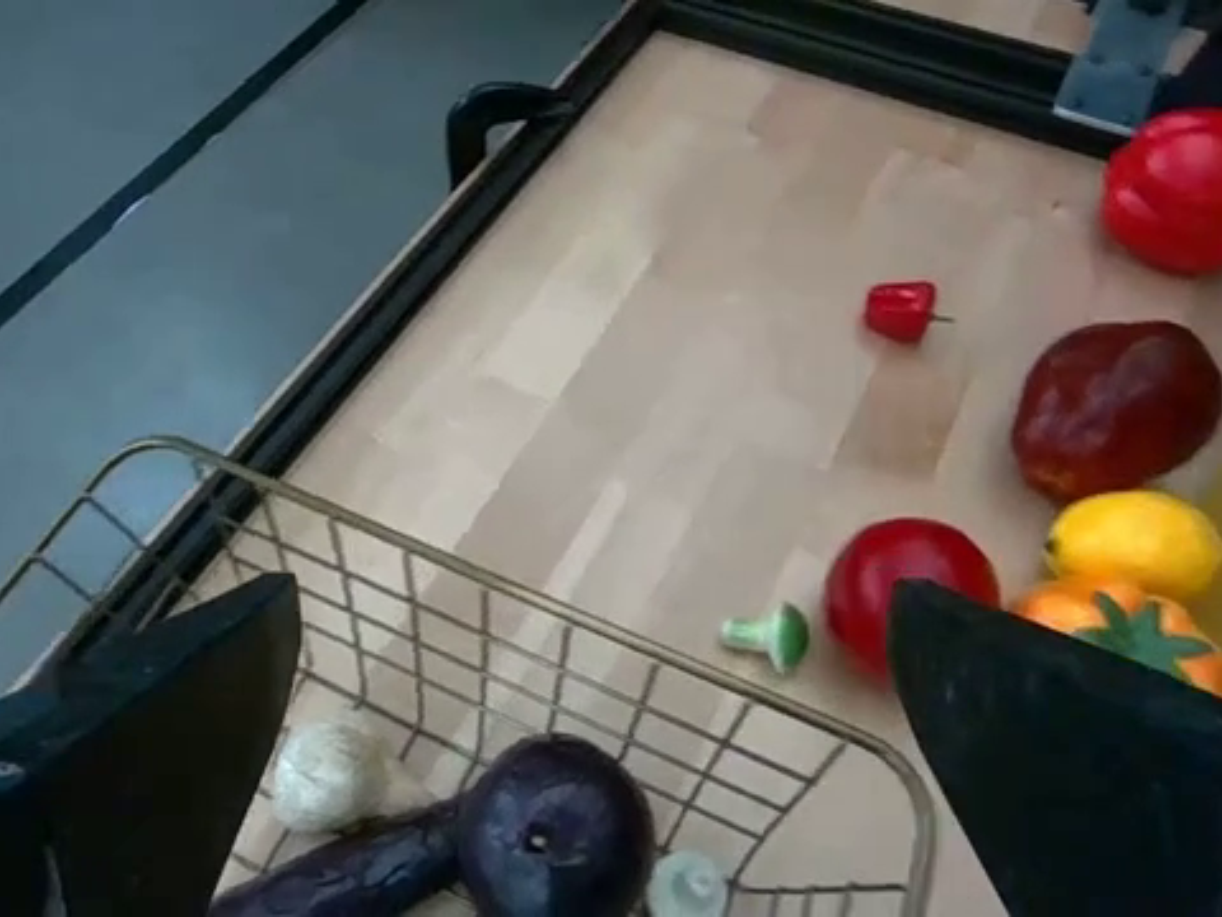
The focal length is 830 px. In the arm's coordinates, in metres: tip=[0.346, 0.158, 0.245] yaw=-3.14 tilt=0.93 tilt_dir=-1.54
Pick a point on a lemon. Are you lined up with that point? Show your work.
Lemon: pixel (1134, 536)
Where the gripper would land if it went straight down: (587, 843)
Error right in the image ≈ 0.236 m
Error up in the image ≈ 0.121 m
Image right, in the arm's axes = (cos(yaw), sin(yaw)) = (cos(-3.14), sin(-3.14)) = (-1.000, -0.002)
Image up, in the arm's axes = (-sin(yaw), cos(yaw)) = (0.002, -1.000)
Move = error right × image right + error up × image up = 0.236 × (-1.000, -0.002) + 0.121 × (0.002, -1.000) = (-0.236, -0.121) m
Target = tip + move = (0.346, 0.158) + (-0.236, -0.121) = (0.110, 0.037) m
Length of the move = √((-0.236)² + (-0.121)²) = 0.265 m
Lined up (within 0.02 m)? 0.265 ≥ 0.02, so no
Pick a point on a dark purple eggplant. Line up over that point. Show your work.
Dark purple eggplant: pixel (556, 826)
Where the gripper would land if it went straight down: (587, 843)
Error right in the image ≈ -0.010 m
Error up in the image ≈ 0.005 m
Image right, in the arm's axes = (cos(yaw), sin(yaw)) = (cos(-3.14), sin(-3.14)) = (-1.000, -0.002)
Image up, in the arm's axes = (-sin(yaw), cos(yaw)) = (0.002, -1.000)
Move = error right × image right + error up × image up = -0.010 × (-1.000, -0.002) + 0.005 × (0.002, -1.000) = (0.010, -0.005) m
Target = tip + move = (0.346, 0.158) + (0.010, -0.005) = (0.356, 0.153) m
Length of the move = √(0.010² + (-0.005)²) = 0.011 m
Lined up already (within 0.02 m)? 0.011 < 0.02, so yes
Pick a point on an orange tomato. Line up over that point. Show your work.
Orange tomato: pixel (1106, 612)
Where the gripper would land if it went straight down: (587, 843)
Error right in the image ≈ 0.201 m
Error up in the image ≈ 0.081 m
Image right, in the arm's axes = (cos(yaw), sin(yaw)) = (cos(-3.14), sin(-3.14)) = (-1.000, -0.002)
Image up, in the arm's axes = (-sin(yaw), cos(yaw)) = (0.002, -1.000)
Move = error right × image right + error up × image up = 0.201 × (-1.000, -0.002) + 0.081 × (0.002, -1.000) = (-0.201, -0.081) m
Target = tip + move = (0.346, 0.158) + (-0.201, -0.081) = (0.145, 0.077) m
Length of the move = √((-0.201)² + (-0.081)²) = 0.217 m
Lined up already (within 0.02 m)? 0.217 ≥ 0.02, so no
